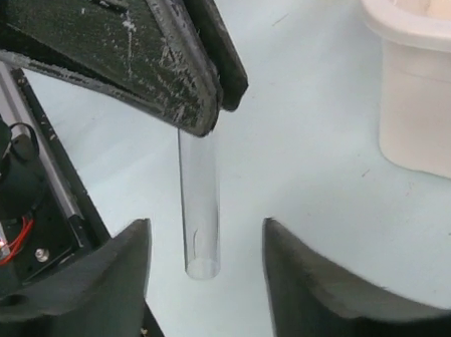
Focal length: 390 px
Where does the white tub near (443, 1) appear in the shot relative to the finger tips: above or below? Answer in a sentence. In the shot, the white tub near (443, 1) is above the finger tips.
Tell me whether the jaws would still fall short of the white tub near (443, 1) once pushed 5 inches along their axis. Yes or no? Yes.
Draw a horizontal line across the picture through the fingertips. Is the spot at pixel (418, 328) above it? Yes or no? No.
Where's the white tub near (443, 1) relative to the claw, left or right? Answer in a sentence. Horizontally, the white tub near (443, 1) is offset from the gripper to the right.
